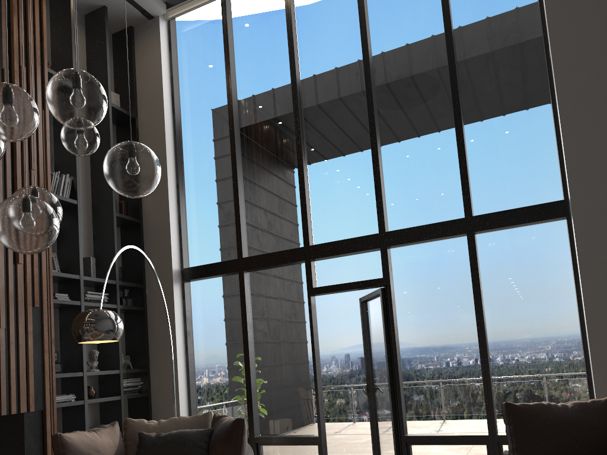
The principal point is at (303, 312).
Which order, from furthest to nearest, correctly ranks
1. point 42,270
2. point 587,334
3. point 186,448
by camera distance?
1. point 42,270
2. point 587,334
3. point 186,448

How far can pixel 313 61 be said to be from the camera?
5.88 m

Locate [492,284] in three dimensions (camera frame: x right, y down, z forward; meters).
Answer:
(1.80, -0.26, 4.92)

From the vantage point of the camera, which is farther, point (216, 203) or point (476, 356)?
point (216, 203)

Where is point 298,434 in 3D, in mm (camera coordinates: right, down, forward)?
(-55, 1348, 5701)

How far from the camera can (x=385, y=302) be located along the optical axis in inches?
211

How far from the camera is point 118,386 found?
5.86 meters

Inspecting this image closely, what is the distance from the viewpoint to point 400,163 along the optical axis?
5.38m

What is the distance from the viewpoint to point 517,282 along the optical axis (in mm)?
4831

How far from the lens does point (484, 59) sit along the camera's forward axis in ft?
16.6

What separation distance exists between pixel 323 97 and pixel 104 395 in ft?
13.7

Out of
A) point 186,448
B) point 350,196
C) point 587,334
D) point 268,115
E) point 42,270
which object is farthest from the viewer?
point 268,115

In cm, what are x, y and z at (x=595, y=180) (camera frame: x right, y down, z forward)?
(246, -111, 436)

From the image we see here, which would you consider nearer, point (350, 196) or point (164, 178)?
point (350, 196)

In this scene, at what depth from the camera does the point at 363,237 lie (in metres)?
5.39

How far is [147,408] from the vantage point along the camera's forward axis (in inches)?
245

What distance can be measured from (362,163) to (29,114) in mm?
4247

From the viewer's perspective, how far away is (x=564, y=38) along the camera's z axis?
14.9 feet

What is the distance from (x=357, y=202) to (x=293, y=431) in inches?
102

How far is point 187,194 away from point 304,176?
5.54 ft

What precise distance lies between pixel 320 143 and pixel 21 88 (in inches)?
172

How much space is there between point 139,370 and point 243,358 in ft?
4.12

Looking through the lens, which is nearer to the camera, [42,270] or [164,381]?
[42,270]
